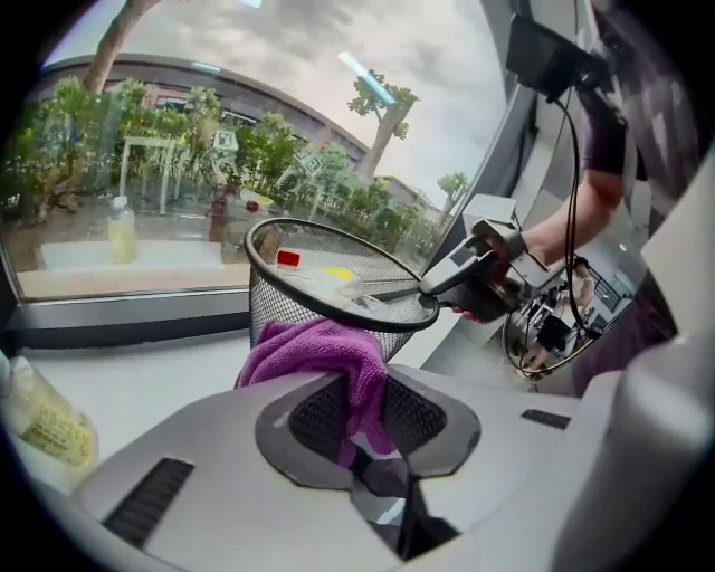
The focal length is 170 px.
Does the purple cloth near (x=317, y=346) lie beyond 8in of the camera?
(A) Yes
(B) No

(B) No

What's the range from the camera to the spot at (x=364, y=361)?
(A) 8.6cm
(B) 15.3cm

(A) 8.6cm

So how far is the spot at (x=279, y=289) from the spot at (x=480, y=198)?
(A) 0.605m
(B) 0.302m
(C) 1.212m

(B) 0.302m

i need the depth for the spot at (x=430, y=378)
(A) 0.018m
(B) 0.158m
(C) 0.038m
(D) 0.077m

(D) 0.077m

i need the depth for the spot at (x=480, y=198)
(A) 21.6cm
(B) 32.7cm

(A) 21.6cm

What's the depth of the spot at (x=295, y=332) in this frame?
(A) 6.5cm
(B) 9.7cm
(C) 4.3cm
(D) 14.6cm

(B) 9.7cm

